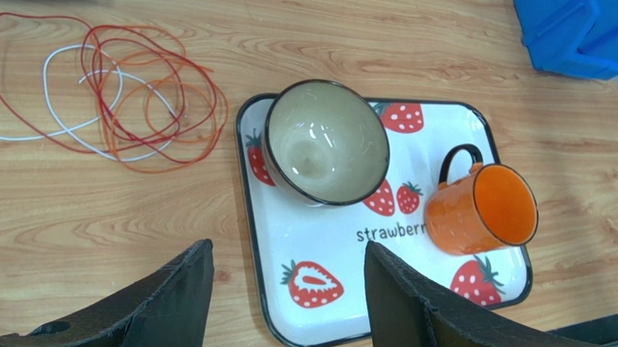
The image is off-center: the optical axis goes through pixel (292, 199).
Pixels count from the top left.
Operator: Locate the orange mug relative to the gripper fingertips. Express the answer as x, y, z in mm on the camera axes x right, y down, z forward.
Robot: 182, 2, 274
